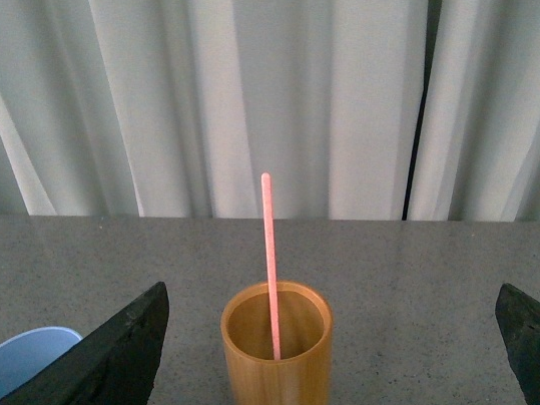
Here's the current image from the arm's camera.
How far to the left or right of where the gripper is pointing is the holder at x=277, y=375 (mm)? Reply in plain English.
My estimate is 18 millimeters left.

In the wrist camera's image, what's the vertical gap between the holder and the gripper's pointing direction (mm)? Reply in plain English.
156 millimeters down relative to the gripper axis.

How far must I push the gripper forward so the fingertips line up with the holder (mm)? Reply in plain English.
Close to 92 millimeters.

